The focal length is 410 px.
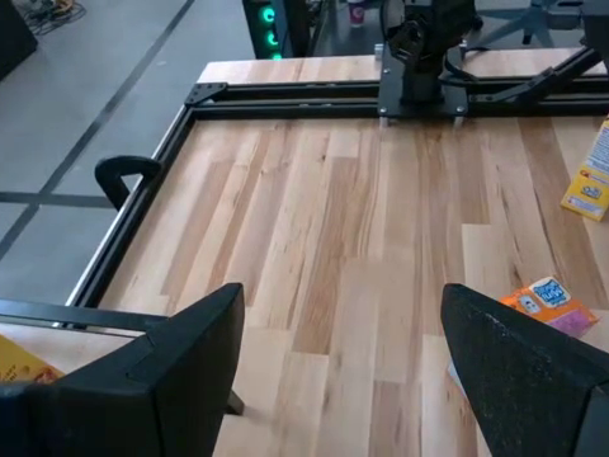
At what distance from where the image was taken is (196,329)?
0.077m

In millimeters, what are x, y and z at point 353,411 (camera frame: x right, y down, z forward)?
(44, 164, 364)

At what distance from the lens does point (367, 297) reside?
0.435 m

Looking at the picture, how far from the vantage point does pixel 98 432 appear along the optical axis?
47 mm

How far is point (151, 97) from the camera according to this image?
249.8 cm

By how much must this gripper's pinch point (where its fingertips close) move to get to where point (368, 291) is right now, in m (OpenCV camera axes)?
(0.057, 0.047, 0.331)

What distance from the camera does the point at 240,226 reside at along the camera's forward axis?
0.526 meters

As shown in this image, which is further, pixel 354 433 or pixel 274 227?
pixel 274 227

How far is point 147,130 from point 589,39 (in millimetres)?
2249

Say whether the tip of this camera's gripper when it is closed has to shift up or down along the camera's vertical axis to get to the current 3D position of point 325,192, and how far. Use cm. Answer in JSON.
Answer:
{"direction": "up", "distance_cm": 6.8}

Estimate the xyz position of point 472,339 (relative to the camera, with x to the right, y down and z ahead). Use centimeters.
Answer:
(3.7, 2.4, 8.9)

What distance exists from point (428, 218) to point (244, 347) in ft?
0.847

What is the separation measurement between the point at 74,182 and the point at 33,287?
0.632 meters

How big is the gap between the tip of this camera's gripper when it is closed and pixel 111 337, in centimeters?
22.8

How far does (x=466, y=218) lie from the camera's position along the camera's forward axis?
48.2 cm

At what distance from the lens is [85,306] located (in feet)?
1.519

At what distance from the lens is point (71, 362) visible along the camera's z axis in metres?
0.268

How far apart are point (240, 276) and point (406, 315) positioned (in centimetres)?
19.1

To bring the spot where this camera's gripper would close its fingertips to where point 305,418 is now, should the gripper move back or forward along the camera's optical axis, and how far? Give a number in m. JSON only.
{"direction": "forward", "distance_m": 0.258}

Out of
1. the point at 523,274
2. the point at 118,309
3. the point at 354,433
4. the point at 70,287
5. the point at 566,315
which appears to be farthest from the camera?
the point at 70,287

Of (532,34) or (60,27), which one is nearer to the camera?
(532,34)

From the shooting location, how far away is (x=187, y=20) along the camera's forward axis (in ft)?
10.428

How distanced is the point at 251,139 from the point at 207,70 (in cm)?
24.2

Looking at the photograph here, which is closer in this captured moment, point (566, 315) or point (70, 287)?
point (566, 315)

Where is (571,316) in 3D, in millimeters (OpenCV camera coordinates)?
(176, 58, 266)

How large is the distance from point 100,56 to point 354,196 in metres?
3.145

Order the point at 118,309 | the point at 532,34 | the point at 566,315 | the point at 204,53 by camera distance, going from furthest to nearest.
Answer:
the point at 204,53 → the point at 532,34 → the point at 118,309 → the point at 566,315
